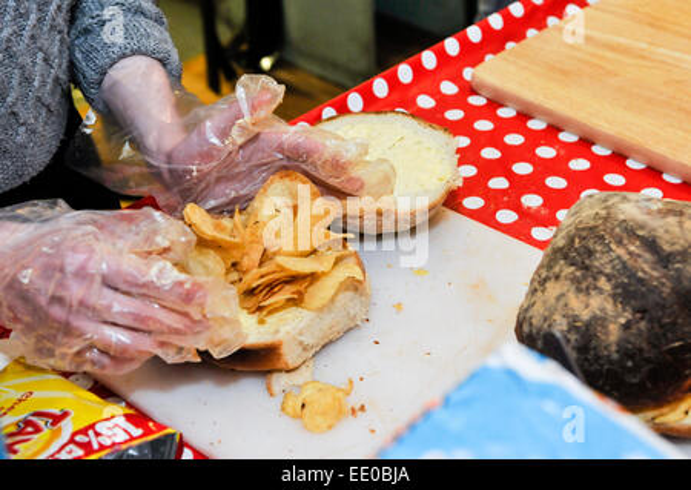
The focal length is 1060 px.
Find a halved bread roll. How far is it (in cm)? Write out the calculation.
Location: (298, 331)
Opposite edges: (220, 366), (369, 298)
Size in pixels = sqrt((369 - 220)^2 + (366 - 298)^2) = 164 px
True size: about 10.3 cm
Depth = focal length * true size / size in pixels = 1060 * 10.3 / 164 = 66.6 cm
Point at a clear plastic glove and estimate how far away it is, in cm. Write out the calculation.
Location: (217, 143)
Opposite edges: (85, 125), (392, 171)
Size in pixels = sqrt((392 - 85)^2 + (171 - 125)^2) = 310 px
True size: about 21.7 cm
Depth = focal length * true size / size in pixels = 1060 * 21.7 / 310 = 74.2 cm
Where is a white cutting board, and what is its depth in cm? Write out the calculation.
Location: (386, 366)
Opposite edges: (186, 437), (539, 258)
Size in pixels = sqrt((539 - 186)^2 + (437 - 258)^2) = 396 px
True size: about 25.5 cm
Depth = focal length * true size / size in pixels = 1060 * 25.5 / 396 = 68.3 cm
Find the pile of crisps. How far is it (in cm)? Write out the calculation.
Location: (275, 248)
Opposite edges: (198, 241), (357, 257)
Size in pixels = sqrt((357 - 198)^2 + (257 - 241)^2) = 160 px
True size: about 10.2 cm
Depth = focal length * true size / size in pixels = 1060 * 10.2 / 160 = 67.6 cm
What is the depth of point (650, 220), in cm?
62.2
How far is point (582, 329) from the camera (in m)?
0.600
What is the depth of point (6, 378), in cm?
66.1
